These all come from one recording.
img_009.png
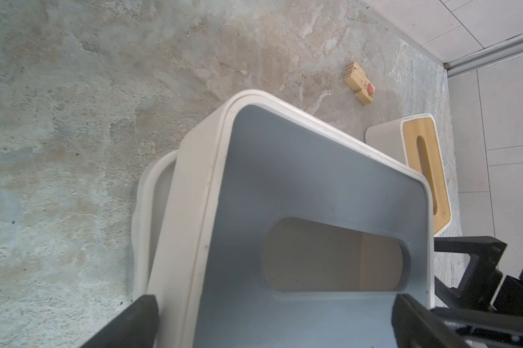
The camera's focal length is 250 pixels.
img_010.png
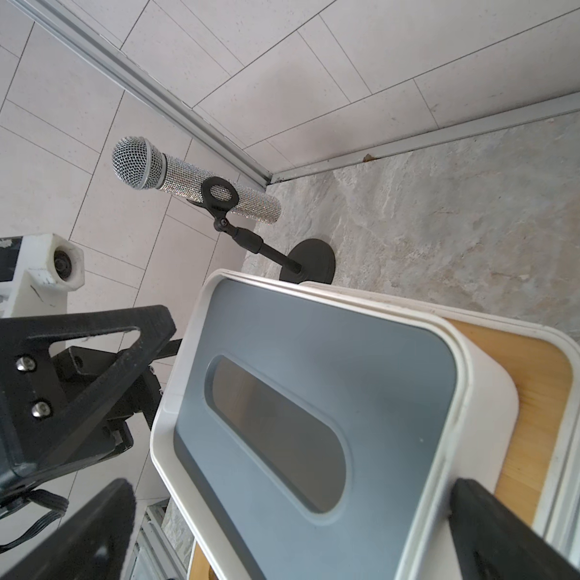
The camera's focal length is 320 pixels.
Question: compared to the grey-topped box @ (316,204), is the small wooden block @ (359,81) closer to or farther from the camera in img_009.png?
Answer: farther

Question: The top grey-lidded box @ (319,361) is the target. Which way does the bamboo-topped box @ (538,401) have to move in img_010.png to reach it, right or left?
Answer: left

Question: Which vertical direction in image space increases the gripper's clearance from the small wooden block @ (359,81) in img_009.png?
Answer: down

